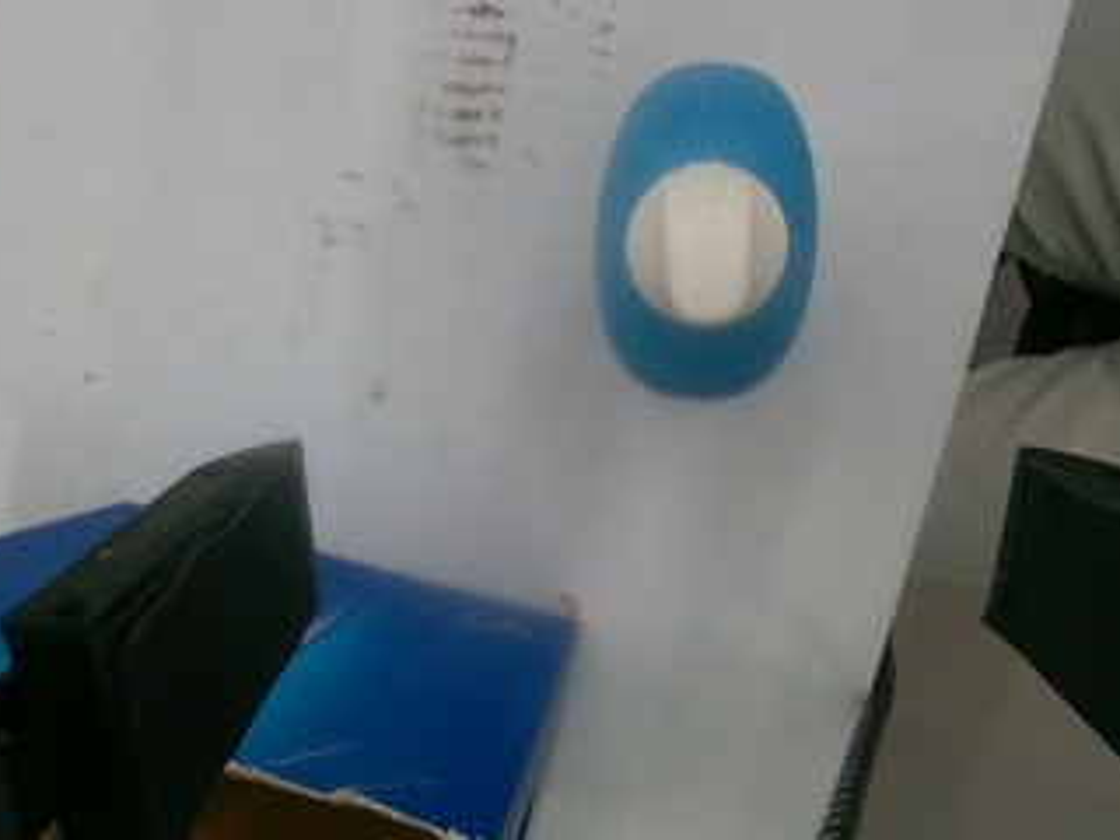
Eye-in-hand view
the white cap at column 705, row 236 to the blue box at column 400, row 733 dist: 201mm
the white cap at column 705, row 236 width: 32mm
